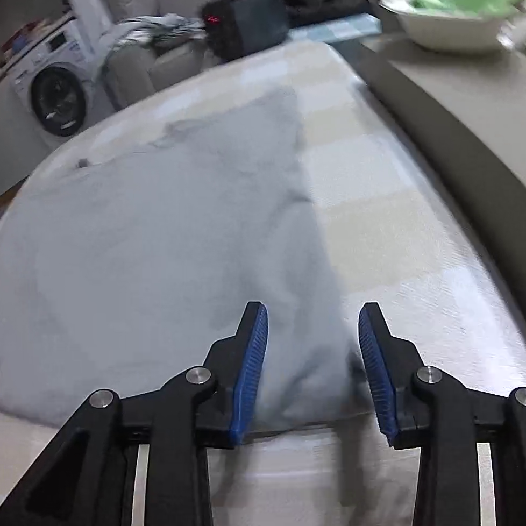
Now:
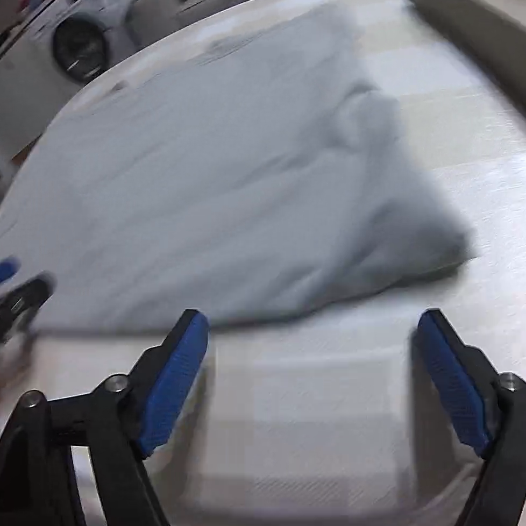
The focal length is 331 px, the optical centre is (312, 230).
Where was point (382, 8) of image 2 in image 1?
[334, 90]
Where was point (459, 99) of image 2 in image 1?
[394, 205]
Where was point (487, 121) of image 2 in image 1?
[421, 230]
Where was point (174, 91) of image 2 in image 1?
[129, 180]
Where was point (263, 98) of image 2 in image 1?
[206, 202]
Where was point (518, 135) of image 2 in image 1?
[452, 245]
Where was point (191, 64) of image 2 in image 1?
[147, 150]
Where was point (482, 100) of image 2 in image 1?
[419, 205]
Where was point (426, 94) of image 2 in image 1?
[361, 201]
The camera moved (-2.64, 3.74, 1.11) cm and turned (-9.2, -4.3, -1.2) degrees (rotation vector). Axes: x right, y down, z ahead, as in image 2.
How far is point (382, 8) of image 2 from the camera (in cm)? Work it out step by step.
In image 1: (334, 90)
Lens distortion: too large to triangulate
Depth by eye ≈ 31.3 cm
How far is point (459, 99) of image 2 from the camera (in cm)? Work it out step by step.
In image 1: (394, 205)
Lens distortion: too large to triangulate
Depth by eye ≈ 18.8 cm
